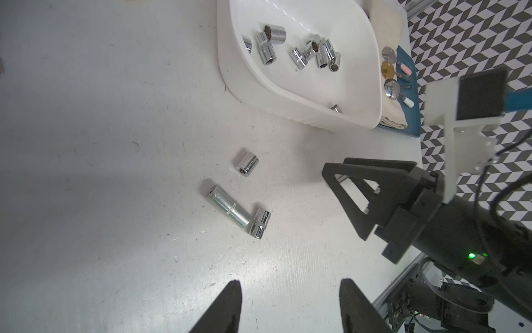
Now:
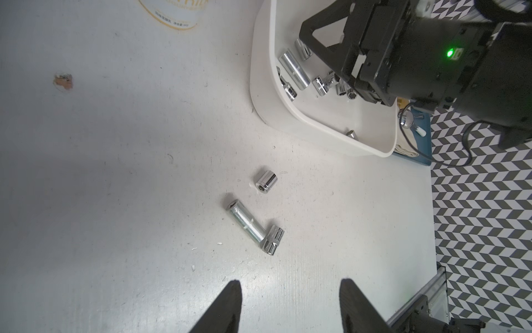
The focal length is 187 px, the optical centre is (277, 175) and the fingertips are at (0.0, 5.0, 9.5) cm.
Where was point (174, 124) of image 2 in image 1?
[136, 108]
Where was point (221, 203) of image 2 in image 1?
[199, 190]
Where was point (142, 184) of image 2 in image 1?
[106, 176]
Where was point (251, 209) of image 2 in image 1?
[233, 194]
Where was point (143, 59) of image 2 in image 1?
[89, 35]
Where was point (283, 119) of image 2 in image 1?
[260, 97]
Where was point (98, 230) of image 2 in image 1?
[62, 229]
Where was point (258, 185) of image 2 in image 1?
[239, 169]
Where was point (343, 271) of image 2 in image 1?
[336, 248]
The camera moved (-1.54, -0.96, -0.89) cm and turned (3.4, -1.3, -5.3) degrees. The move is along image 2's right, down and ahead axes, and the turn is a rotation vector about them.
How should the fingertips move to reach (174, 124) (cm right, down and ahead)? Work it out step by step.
Same point in image 1: (136, 108)
Lens distortion: small
With the camera's turn undone = (136, 108) rotated by (-3.4, 1.3, 5.3) degrees = (151, 109)
Shift in x = 151 - 174 = -23 px
Pixels from centre = 151 - 277 = -126 px
Depth = (focal length × move right - pixels from centre × move ahead) / shift = (187 × (-1.54) - (-126) × (-0.89)) / (-23) = (-287.98 - 112.14) / (-23) = -400.12 / (-23) = 17.4 cm
Right of the camera ≈ -9.7 cm
Down from the camera ≈ -4.5 cm
Offset = (right, down, depth) - fingertips = (-9.7, -4.5, 17.4) - (0.0, 5.0, 9.5) = (-9.7, -9.5, 7.9) cm
If I closed now, would that point be between the fingertips? no
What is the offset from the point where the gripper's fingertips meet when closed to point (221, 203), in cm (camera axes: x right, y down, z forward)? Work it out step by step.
Same point in image 1: (199, 190)
Lens distortion: small
With the camera's turn undone = (199, 190) rotated by (-3.4, 1.3, 5.3) degrees = (202, 194)
Shift in x = 202 - 221 = -19 px
Pixels from centre = 202 - 277 = -75 px
Depth = (focal length × move right - pixels from centre × move ahead) / shift = (187 × (-1.54) - (-75) × (-0.89)) / (-19) = (-287.98 - 66.75) / (-19) = -354.73 / (-19) = 18.7 cm
Right of the camera = (x - centre x) × depth / focal length = (221 - 277) × 18.7 / 187 = -5.6 cm
Down from the camera = (y - centre y) × depth / focal length = (203 - 175) × 18.7 / 187 = 2.8 cm
Offset = (right, down, depth) - fingertips = (-5.6, 2.8, 18.7) - (0.0, 5.0, 9.5) = (-5.6, -2.2, 9.2) cm
If I closed now, would that point be between the fingertips? no
